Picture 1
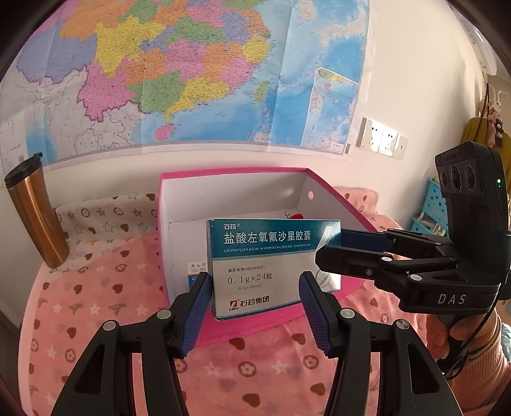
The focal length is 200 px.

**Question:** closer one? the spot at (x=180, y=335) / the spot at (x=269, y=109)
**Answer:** the spot at (x=180, y=335)

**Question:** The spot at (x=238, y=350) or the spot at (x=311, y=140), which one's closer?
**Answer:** the spot at (x=238, y=350)

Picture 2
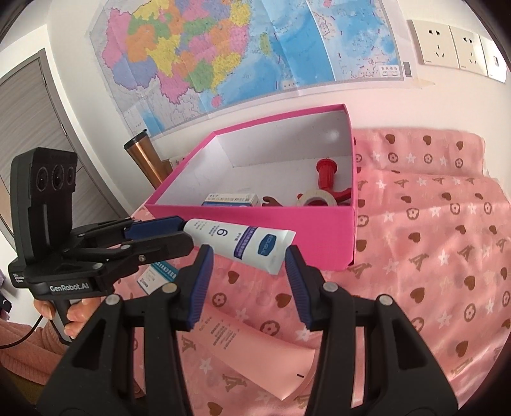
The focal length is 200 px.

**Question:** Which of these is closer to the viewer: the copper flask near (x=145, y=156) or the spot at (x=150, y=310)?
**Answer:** the spot at (x=150, y=310)

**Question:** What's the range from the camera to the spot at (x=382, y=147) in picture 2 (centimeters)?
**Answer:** 28.7 centimeters

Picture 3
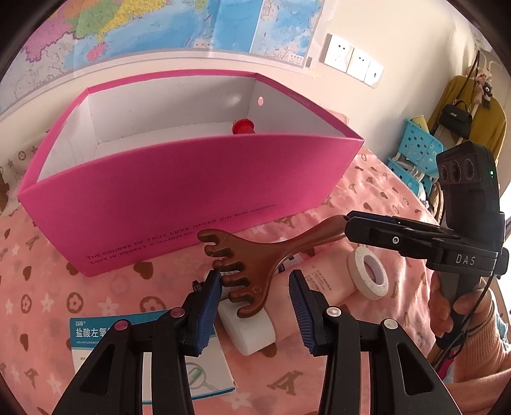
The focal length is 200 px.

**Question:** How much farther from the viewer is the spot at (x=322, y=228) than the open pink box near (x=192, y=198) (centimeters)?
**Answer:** 3.1 centimeters

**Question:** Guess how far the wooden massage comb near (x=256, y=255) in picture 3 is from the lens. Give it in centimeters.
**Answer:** 13.2 centimeters

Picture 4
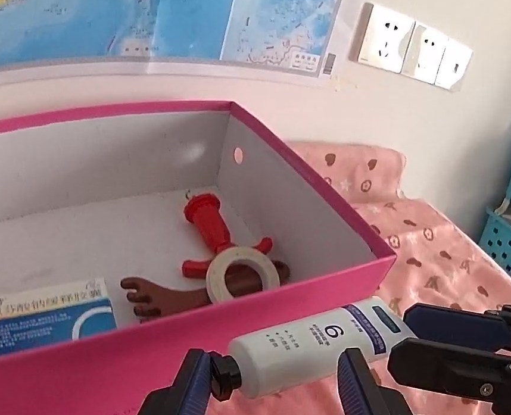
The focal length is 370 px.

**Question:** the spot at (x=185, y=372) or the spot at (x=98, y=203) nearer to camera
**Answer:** the spot at (x=185, y=372)

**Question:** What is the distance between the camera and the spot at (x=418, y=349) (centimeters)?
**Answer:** 11.4 centimeters

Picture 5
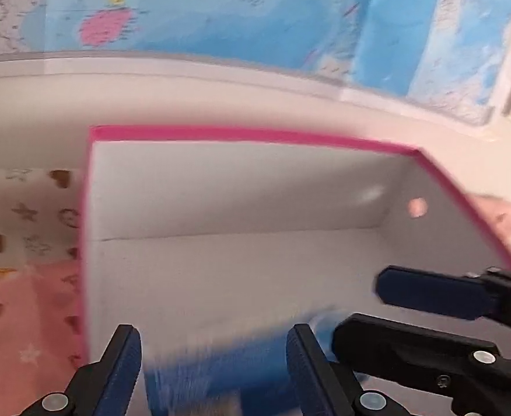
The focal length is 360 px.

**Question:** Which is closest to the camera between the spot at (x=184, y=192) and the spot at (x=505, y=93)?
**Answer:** the spot at (x=184, y=192)

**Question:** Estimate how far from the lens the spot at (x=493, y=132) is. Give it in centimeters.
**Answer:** 38.3 centimeters

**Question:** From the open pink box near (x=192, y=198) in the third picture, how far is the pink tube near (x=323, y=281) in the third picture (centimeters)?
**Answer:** 11.9 centimeters

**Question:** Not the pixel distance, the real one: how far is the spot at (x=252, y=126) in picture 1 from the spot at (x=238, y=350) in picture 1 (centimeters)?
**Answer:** 36.4 centimeters

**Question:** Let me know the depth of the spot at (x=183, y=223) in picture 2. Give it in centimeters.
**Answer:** 17.7 centimeters

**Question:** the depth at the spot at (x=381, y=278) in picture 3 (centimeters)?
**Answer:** 17.3 centimeters

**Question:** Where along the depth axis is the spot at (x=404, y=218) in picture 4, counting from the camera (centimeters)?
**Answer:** 48.9 centimeters

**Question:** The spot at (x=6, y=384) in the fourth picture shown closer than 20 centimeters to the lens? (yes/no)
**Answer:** yes

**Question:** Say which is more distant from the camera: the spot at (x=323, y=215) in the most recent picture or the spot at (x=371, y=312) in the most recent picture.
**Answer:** the spot at (x=323, y=215) in the most recent picture

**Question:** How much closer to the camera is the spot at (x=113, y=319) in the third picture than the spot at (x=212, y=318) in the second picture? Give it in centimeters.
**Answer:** 8.3 centimeters

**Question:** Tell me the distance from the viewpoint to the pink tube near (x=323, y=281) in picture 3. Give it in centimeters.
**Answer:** 14.9 centimeters

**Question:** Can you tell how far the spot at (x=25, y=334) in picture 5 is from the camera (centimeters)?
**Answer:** 19.7 centimeters

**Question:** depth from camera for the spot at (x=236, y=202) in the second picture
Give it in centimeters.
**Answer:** 32.4 centimeters

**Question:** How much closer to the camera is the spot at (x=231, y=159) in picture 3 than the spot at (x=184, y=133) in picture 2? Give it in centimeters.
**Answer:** 43.8 centimeters

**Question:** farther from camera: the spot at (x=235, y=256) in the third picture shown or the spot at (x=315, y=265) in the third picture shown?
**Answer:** the spot at (x=315, y=265) in the third picture shown

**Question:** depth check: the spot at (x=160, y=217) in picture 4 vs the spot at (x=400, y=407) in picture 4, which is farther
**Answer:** the spot at (x=160, y=217) in picture 4

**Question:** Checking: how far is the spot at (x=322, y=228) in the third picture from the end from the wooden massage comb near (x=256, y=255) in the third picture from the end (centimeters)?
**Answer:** 6.4 centimeters

